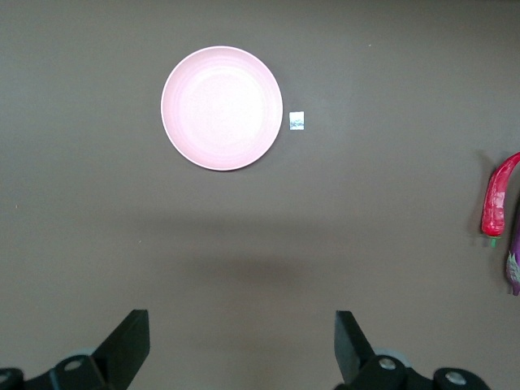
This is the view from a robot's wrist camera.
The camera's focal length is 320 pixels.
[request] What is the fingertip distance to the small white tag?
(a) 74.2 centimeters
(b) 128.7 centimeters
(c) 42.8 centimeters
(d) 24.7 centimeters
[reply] (c)
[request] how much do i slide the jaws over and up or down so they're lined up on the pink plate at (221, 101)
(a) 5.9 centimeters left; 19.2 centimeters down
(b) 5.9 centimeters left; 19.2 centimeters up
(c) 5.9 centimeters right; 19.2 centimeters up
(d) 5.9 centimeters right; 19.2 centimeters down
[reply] (b)
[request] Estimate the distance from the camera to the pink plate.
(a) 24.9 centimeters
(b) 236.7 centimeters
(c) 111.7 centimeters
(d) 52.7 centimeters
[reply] (d)
